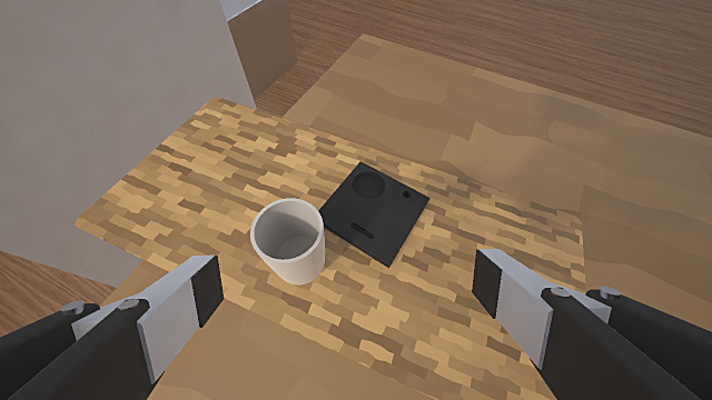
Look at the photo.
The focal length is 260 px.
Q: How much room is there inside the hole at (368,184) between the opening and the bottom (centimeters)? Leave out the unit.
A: 0.7
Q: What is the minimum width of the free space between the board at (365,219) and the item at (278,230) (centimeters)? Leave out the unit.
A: 1.6
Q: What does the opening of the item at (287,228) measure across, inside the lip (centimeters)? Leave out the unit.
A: 4.5
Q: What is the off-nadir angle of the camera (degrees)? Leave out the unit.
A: 32
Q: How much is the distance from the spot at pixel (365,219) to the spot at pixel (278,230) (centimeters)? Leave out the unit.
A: 8.3
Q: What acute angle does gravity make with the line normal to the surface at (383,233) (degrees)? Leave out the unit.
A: 0
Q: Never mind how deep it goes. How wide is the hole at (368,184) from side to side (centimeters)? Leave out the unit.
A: 3.6
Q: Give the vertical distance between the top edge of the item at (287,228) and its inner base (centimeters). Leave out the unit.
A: 6.0
